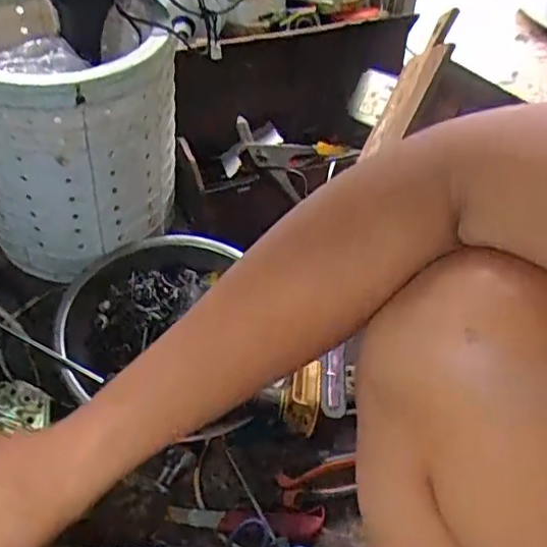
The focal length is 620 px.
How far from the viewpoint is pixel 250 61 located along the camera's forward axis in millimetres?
952

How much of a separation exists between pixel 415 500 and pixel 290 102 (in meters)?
0.808

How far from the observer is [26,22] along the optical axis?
850 millimetres

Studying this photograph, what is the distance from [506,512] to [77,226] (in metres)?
0.651

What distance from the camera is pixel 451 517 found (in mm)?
290

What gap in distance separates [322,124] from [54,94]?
51.3 centimetres

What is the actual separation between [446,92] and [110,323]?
544 millimetres

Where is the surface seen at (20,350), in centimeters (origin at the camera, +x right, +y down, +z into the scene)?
(-33.3, 10.2, 80.4)

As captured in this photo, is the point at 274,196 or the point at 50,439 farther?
the point at 274,196

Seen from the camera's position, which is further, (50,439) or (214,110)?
(214,110)

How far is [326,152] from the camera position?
996mm

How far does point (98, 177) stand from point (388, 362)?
563mm

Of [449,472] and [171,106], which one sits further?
[171,106]

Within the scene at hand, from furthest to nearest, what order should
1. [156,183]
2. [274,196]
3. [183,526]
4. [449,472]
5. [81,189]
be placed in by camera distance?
1. [274,196]
2. [156,183]
3. [81,189]
4. [183,526]
5. [449,472]

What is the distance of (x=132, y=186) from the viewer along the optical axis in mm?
801

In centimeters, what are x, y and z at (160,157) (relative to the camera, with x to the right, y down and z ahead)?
(-15.4, -15.8, 84.5)

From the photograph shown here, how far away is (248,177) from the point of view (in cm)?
91.1

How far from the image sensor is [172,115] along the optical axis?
32.36 inches

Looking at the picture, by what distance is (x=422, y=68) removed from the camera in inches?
33.31

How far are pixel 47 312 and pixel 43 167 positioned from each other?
11.16 inches

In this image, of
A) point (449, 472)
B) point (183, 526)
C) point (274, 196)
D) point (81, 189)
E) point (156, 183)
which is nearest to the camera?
point (449, 472)

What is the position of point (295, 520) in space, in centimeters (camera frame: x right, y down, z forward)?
(2.5, 27.9, 70.4)

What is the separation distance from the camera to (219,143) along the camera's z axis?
3.201ft
